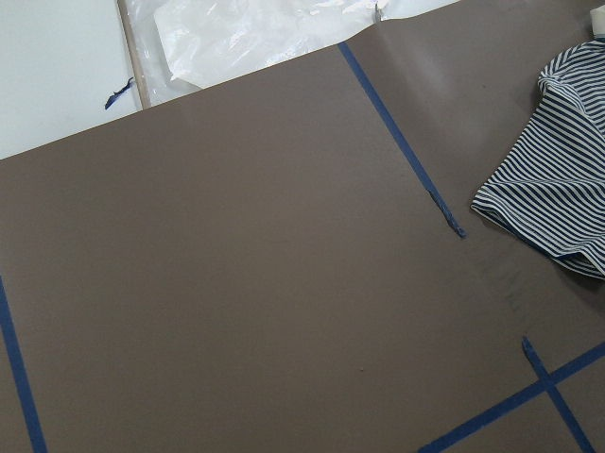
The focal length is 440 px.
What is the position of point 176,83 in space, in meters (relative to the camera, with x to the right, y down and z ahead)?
(-0.165, -0.190, 0.574)

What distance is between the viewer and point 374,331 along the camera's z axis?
392 millimetres

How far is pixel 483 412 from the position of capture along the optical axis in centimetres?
37.4

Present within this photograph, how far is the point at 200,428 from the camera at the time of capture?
0.358 meters

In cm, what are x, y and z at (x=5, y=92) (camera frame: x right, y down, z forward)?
(-38.0, -17.5, 55.8)

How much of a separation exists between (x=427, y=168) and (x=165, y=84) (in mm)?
354

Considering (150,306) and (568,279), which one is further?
(568,279)

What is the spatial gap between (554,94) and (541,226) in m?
0.146

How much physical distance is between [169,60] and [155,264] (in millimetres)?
318

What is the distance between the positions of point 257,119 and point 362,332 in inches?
9.38

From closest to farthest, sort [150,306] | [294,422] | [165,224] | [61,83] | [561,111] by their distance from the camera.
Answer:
[294,422], [150,306], [165,224], [561,111], [61,83]

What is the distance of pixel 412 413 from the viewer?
14.61 inches

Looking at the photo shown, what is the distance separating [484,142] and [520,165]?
0.143 feet

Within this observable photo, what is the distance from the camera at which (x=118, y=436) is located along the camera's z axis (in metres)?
0.353

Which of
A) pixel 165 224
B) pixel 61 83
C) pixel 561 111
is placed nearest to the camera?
pixel 165 224

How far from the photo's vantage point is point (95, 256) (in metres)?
0.399

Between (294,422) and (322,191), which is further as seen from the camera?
(322,191)

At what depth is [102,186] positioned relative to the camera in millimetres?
422

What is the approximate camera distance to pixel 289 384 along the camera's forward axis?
14.69 inches

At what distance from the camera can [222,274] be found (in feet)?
1.315

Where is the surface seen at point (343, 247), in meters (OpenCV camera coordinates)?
(0.038, 0.018, 0.416)

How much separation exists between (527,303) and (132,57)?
1.824 ft
